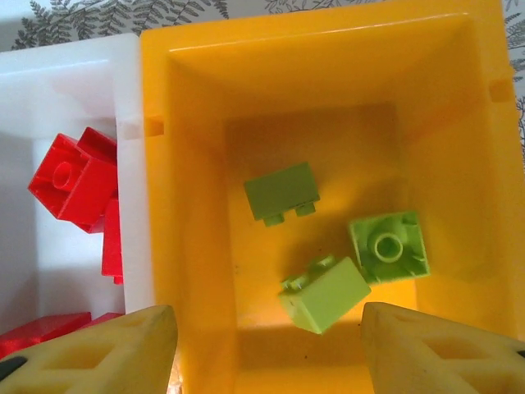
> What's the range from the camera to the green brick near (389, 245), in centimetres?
Roughly 15.1 centimetres.
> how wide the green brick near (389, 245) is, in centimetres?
3.1 centimetres wide.
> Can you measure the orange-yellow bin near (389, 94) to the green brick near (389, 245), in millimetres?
Close to 74 millimetres.
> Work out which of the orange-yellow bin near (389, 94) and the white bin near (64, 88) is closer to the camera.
The white bin sits closer.
